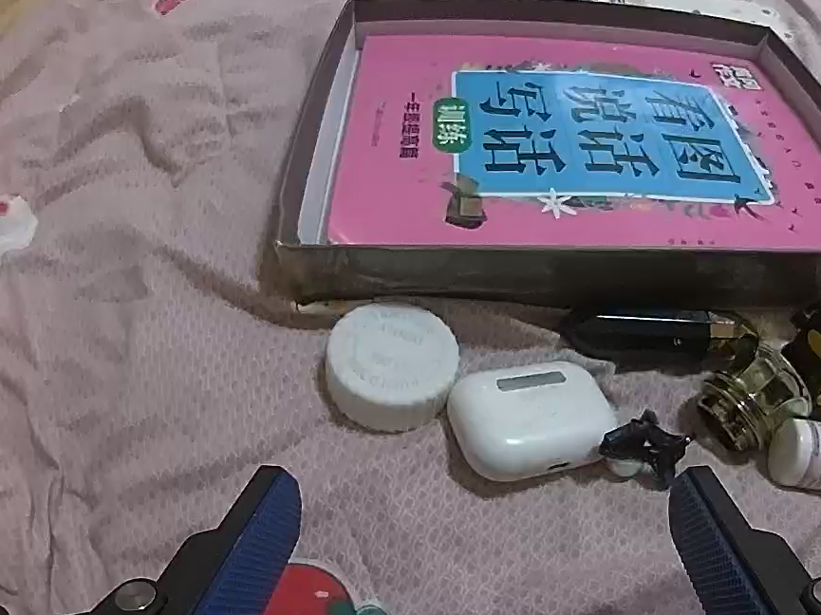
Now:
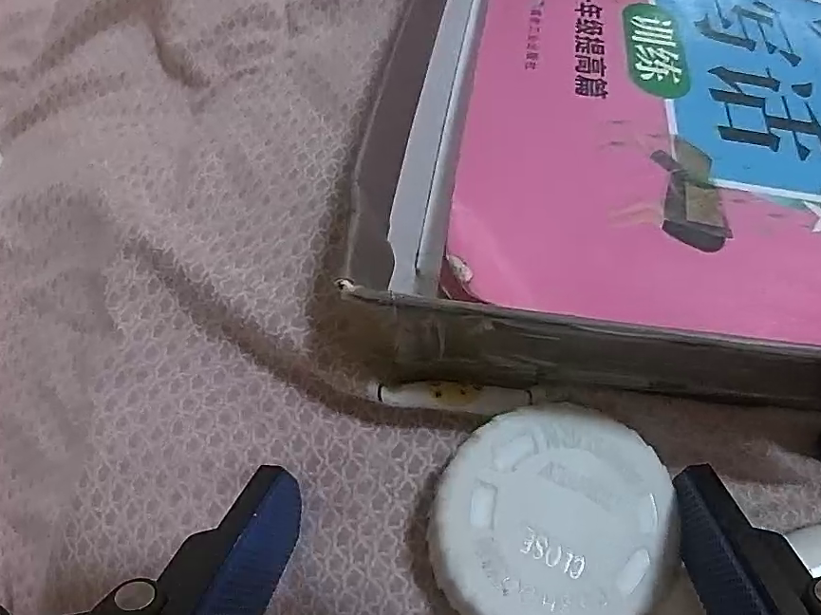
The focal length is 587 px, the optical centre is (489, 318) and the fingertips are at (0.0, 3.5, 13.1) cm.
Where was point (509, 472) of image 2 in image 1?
[362, 329]
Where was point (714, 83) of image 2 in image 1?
[486, 139]
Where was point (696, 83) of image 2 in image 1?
[474, 142]
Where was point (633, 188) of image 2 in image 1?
[429, 202]
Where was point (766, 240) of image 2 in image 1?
[508, 219]
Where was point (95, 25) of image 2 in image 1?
[99, 130]
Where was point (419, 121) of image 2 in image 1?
[312, 174]
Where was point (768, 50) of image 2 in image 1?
[528, 114]
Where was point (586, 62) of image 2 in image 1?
[407, 138]
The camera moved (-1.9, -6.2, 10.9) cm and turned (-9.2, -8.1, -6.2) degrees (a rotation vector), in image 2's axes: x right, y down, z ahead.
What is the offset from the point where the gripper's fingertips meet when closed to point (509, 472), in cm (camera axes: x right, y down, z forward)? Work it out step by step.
In image 1: (362, 329)
Lens distortion: small
With the camera's turn undone = (362, 329) rotated by (9.2, 8.1, 6.2) degrees = (451, 226)
Parallax in y = 226 - 472 = -246 px
Pixels from centre = 226 - 318 = -92 px
Depth = (focal length * move down - pixels from centre * move ahead) / parallax = (587 * (-6.2) - (-92) * 10.9) / (-246) = (-3639.4 - (-1002.8)) / (-246) = -2636.6 / (-246) = 10.7 cm
Right of the camera = (x - centre x) * depth / focal length = (509 - 489) * 10.7 / 587 = 0.4 cm
Down from the camera = (y - centre y) * depth / focal length = (472 - 318) * 10.7 / 587 = 2.8 cm
From the fingertips = (right, down, depth) - fingertips = (0.4, 2.8, 10.7) - (0.0, 3.5, 13.1) = (0.4, -0.7, -2.4) cm
Between the fingers? maybe
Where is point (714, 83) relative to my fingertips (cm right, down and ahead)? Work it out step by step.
In image 1: (486, 139)
Lens distortion: too large to triangulate
Depth: about 16.3 cm
Right of the camera: about 7.0 cm
Down from the camera: about -7.4 cm
From the fingertips = (right, down, depth) - fingertips = (7.0, -7.4, 16.3) - (0.0, 3.5, 13.1) = (7.0, -10.9, 3.2) cm
Between the fingers? no
